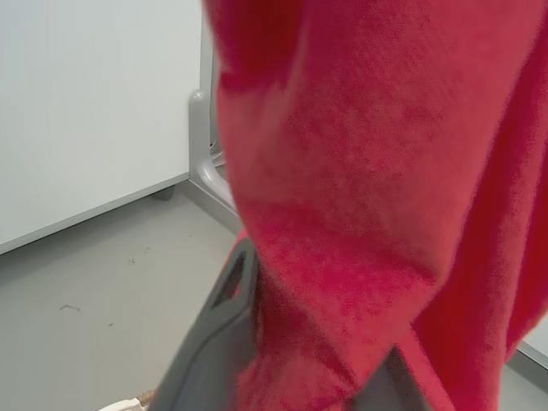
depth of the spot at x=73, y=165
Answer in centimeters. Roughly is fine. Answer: 62 cm
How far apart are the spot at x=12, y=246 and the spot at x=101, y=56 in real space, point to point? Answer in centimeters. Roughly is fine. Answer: 30 cm
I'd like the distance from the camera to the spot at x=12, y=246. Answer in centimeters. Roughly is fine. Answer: 59 cm
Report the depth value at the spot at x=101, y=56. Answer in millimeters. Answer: 587 mm
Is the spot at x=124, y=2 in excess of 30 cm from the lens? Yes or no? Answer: yes
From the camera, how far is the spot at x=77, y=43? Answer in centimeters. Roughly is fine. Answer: 55 cm
